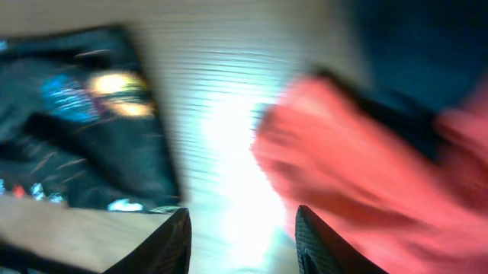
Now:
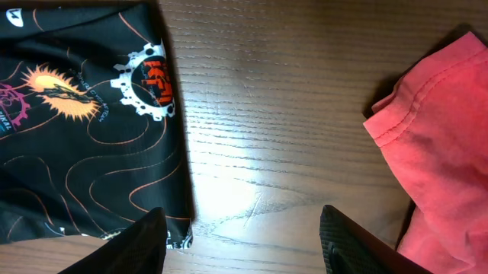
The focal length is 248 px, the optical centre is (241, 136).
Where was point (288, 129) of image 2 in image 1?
[175, 144]
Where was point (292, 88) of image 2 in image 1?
[167, 113]
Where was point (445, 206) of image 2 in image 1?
hidden
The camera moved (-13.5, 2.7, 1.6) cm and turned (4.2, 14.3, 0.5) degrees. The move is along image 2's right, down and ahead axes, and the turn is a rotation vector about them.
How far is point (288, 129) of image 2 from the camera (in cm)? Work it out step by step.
Match in image 1: (175, 144)
Lens distortion: small
With the camera's turn undone = (175, 144) rotated by (-4.2, -14.3, -0.5) degrees = (102, 165)
Parallax in x = 102 − 288 = -186 px
Pixels from centre = 102 − 241 = -139 px
Depth = (focal length × move right − pixels from centre × move ahead) / parallax = (248 × (-13.5) − (-139) × 1.6) / (-186) = (-3348 − (-222.4)) / (-186) = -3125.6 / (-186) = 16.8 cm
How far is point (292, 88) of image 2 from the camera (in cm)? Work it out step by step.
Match in image 1: (167, 113)
Lens distortion: small
With the camera's turn undone = (167, 113) rotated by (-4.2, -14.3, -0.5) degrees = (93, 131)
Parallax in x = 93 − 292 = -199 px
Pixels from centre = 93 − 241 = -148 px
Depth = (focal length × move right − pixels from centre × move ahead) / parallax = (248 × (-13.5) − (-148) × 1.6) / (-199) = (-3348 − (-236.8)) / (-199) = -3111.2 / (-199) = 15.6 cm
